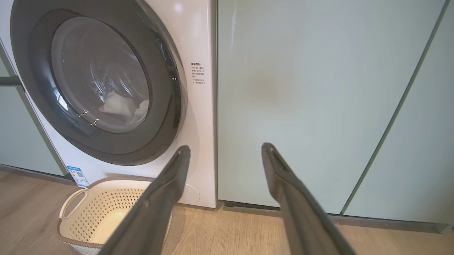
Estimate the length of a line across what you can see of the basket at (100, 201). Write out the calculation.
True span ≈ 23.3 cm
Edges: (69, 243), (120, 176)
Span in the image = √((120 - 69)² + (243 - 176)²) = 84 px
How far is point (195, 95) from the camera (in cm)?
42.6
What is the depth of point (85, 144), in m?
0.514
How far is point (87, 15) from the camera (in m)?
0.358
